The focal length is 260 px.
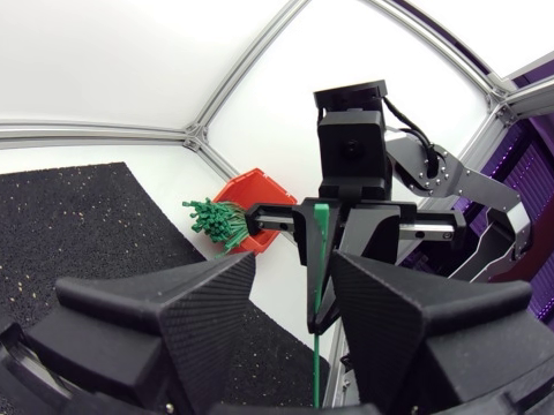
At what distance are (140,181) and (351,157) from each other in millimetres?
489

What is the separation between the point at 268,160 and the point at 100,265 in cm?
59.8

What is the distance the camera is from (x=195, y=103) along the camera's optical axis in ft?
2.469

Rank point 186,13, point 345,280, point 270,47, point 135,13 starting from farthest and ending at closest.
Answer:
point 270,47, point 186,13, point 135,13, point 345,280

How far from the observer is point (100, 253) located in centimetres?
30.9

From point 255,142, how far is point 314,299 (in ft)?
2.412

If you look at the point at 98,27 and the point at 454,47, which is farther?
the point at 454,47

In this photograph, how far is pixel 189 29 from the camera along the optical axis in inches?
19.61

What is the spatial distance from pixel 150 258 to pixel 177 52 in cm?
49.0

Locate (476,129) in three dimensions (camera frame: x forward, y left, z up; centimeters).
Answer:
(58.9, -59.2, 22.3)

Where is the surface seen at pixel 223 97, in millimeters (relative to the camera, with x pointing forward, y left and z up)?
(784, 179, 354)

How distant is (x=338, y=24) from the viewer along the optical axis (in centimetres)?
64.9

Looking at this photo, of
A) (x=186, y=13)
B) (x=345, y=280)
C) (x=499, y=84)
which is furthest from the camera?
(x=499, y=84)

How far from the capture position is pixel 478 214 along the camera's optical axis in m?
1.918

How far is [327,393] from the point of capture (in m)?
0.354

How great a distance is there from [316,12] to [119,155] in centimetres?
71.8

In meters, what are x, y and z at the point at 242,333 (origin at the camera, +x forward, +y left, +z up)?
(0.379, 0.056, -0.201)

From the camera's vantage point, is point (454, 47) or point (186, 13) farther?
point (454, 47)

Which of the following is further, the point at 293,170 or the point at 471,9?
the point at 293,170

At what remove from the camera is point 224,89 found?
77.1cm

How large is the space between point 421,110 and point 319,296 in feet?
2.378

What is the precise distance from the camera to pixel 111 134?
50.5cm

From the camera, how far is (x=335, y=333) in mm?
533
